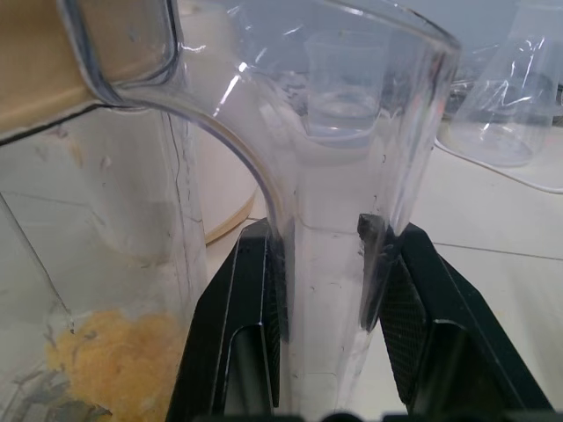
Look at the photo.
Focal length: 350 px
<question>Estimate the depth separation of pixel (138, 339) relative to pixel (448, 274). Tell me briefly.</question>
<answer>With pixel (448, 274) set to zero depth, pixel (138, 339) sits at 7.5 cm.</answer>
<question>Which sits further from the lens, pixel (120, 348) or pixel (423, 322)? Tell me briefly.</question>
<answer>Between pixel (423, 322) and pixel (120, 348), the more distant from the lens is pixel (120, 348).</answer>
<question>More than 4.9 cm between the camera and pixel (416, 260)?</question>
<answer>Yes</answer>
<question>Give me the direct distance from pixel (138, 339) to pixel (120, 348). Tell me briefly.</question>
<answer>From pixel (138, 339) to pixel (120, 348) it is 0.8 cm.</answer>
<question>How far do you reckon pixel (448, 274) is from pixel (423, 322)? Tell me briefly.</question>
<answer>Taking depth into account, pixel (448, 274) and pixel (423, 322) are 1.3 cm apart.</answer>
